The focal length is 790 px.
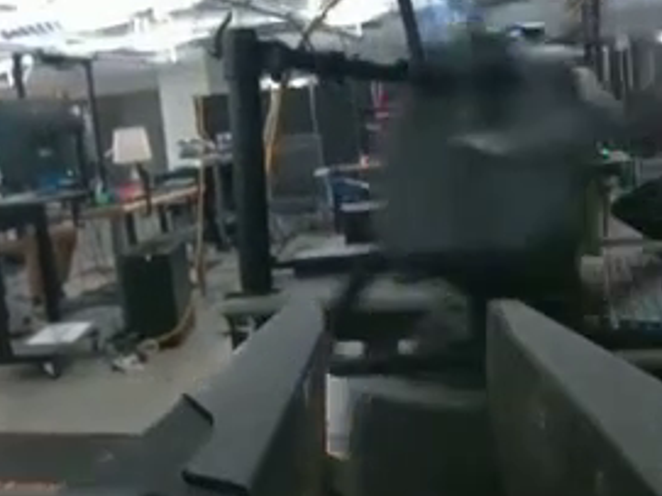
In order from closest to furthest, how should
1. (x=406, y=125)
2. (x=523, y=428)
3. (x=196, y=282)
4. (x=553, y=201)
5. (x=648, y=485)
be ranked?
(x=648, y=485), (x=523, y=428), (x=553, y=201), (x=406, y=125), (x=196, y=282)

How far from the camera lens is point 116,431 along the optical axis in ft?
10.946

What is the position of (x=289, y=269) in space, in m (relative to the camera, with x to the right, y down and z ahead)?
(-0.066, 0.034, 1.283)

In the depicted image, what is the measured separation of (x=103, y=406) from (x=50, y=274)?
126.4 cm

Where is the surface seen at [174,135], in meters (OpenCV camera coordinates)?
(-1.033, -0.748, 5.216)

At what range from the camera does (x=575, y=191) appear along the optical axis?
0.760 ft

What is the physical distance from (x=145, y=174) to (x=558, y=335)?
5240 millimetres

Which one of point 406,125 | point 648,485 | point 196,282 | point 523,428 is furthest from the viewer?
point 196,282

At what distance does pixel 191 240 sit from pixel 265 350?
512.3 cm

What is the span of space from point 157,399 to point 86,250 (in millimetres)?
1799

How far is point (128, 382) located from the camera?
3.949 meters

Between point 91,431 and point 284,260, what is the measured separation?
2.391 m

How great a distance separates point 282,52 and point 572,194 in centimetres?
97.1

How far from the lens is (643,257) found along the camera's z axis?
136.9cm

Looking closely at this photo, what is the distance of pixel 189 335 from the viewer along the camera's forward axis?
15.109ft

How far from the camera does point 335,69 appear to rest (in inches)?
49.89

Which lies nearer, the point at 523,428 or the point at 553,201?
the point at 523,428

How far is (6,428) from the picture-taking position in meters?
3.510

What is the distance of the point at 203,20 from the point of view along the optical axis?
5090 millimetres

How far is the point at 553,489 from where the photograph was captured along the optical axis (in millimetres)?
83

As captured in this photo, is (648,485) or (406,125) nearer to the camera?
(648,485)

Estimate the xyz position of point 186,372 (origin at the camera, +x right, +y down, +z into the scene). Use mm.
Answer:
(-714, 613, 3982)

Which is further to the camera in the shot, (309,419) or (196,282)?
(196,282)
